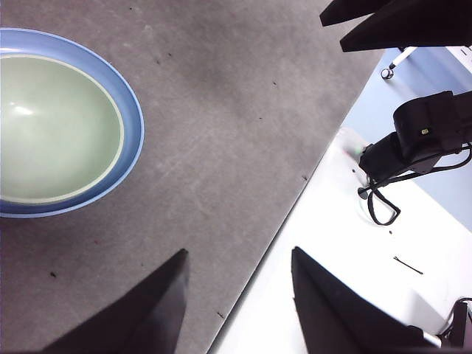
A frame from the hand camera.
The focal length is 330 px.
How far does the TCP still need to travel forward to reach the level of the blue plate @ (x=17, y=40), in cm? That'd be 24.3 cm.
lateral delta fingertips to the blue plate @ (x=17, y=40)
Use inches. Probably 8.5 in to the left.
